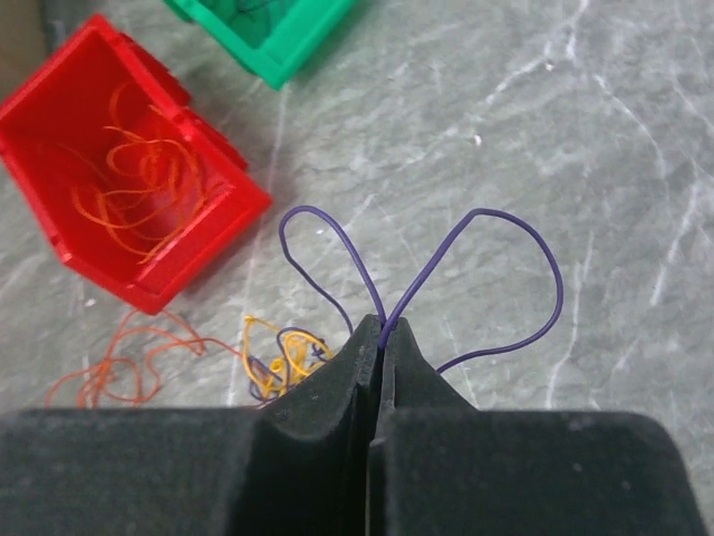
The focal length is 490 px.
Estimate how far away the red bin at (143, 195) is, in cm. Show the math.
True size ≈ 18.4 cm
Edges: (31, 78), (206, 262)
Apparent size = √((206 - 31)² + (262 - 78)²) = 254 px
Distance from the camera = focal length × true size / apparent size = 490 × 18.4 / 254 = 35.5 cm
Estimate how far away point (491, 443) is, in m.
0.032
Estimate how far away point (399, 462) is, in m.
0.031
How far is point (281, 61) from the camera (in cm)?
34.7
